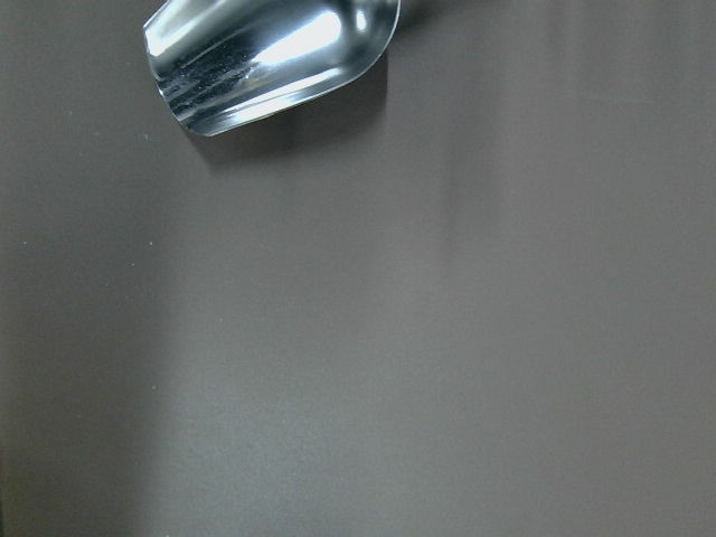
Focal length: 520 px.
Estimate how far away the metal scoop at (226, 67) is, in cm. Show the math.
Physical size ≈ 12.2 cm
Opposite edges: (150, 67), (368, 67)
Apparent size = 368 − 150 = 218 px
Depth = focal length × physical size / apparent size = 520 × 12.2 / 218 = 29.1 cm
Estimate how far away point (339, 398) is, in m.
0.33
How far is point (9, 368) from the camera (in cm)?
30.3
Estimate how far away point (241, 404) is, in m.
0.32
